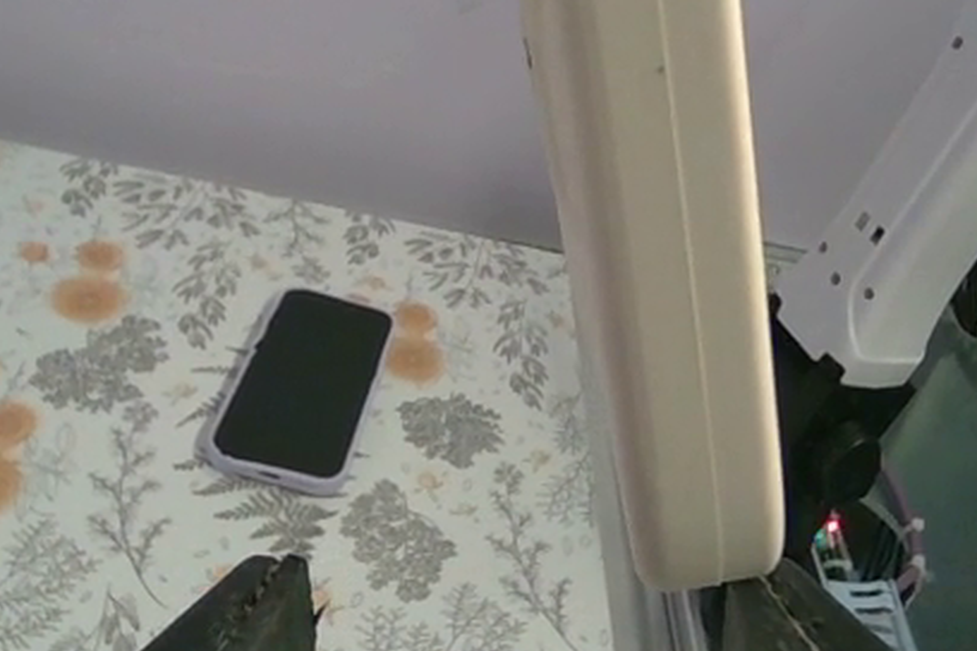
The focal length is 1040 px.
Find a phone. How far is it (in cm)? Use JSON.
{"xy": [278, 434], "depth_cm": 55.2}
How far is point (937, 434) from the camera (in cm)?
71.4
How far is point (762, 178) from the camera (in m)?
0.829
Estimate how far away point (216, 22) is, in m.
0.735
